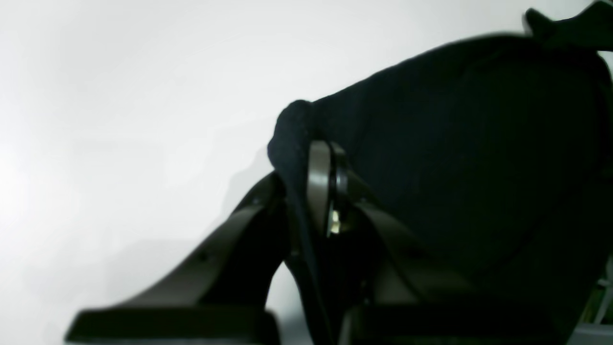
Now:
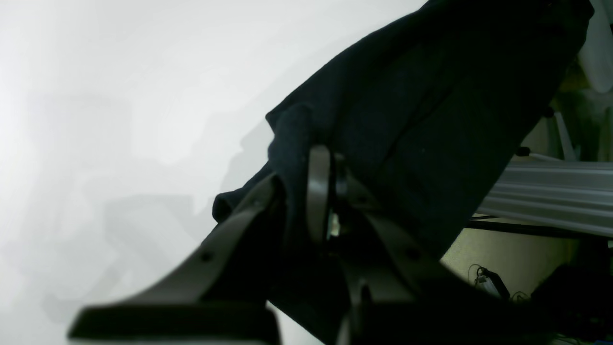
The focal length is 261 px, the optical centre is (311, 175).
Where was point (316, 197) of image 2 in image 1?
moved
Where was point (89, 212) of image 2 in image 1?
out of view
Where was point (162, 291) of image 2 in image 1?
on the gripper
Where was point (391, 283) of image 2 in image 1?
on the gripper
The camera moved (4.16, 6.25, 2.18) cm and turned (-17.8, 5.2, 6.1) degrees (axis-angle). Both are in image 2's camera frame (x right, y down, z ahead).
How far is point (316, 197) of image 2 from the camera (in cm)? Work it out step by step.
Match in image 1: it moved, so can't triangulate
Estimated depth ≈ 9.7 cm
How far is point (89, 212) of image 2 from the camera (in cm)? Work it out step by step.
Match in image 1: out of view, so can't triangulate
Estimated depth ≈ 16.7 cm
